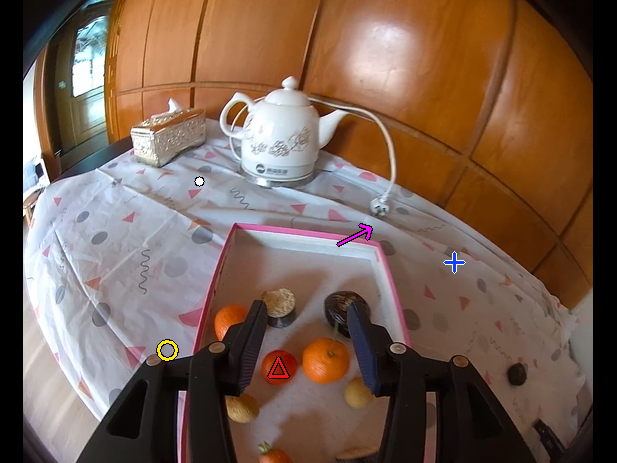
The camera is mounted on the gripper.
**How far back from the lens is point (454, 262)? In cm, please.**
32.0 cm

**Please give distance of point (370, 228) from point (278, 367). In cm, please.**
24.3 cm

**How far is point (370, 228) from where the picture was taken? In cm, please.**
32.3 cm

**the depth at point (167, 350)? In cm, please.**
15.6 cm

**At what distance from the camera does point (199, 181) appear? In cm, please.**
35.1 cm

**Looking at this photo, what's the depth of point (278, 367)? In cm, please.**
15.1 cm

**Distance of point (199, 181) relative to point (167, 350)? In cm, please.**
29.8 cm

